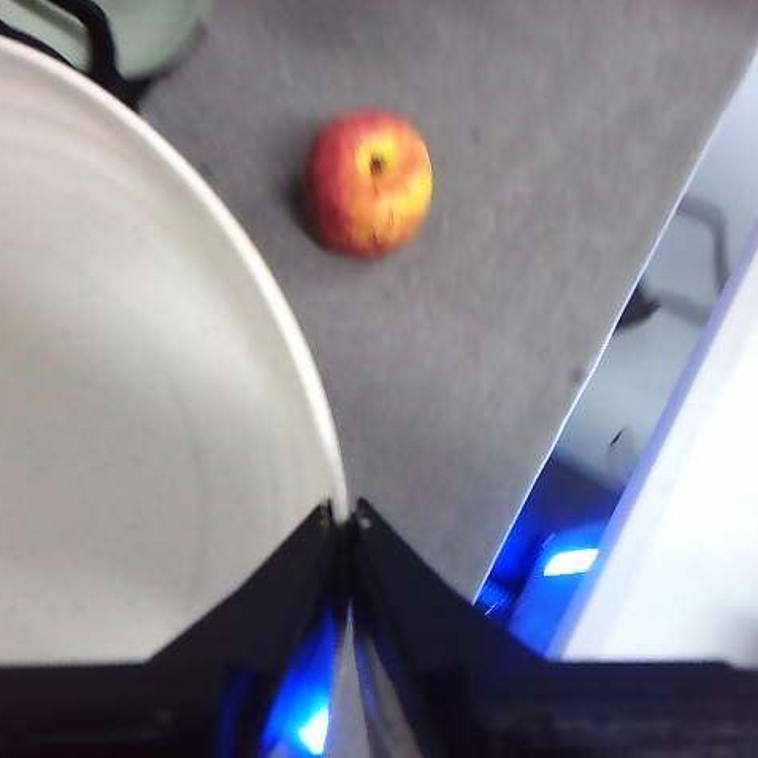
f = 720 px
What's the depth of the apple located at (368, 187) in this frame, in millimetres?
396 mm
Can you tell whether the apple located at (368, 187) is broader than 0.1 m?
no
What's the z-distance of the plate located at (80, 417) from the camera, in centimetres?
17.1 cm
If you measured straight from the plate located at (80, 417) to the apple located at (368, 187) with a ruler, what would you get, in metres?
0.264 m
